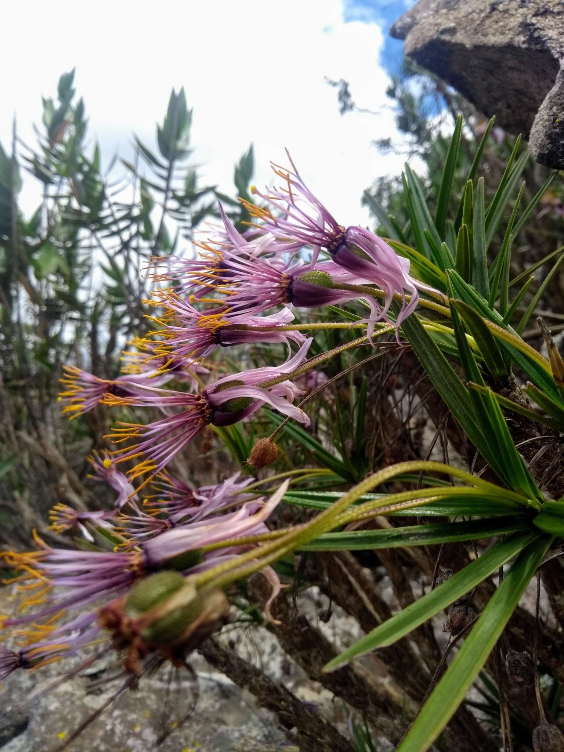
1. open gripper how much for the pointed green leaf at <420, 535>?
1.0 cm or so.
2. How long is the purple flower at <202, 412> at its longest point?
It's about 8.2 cm long.
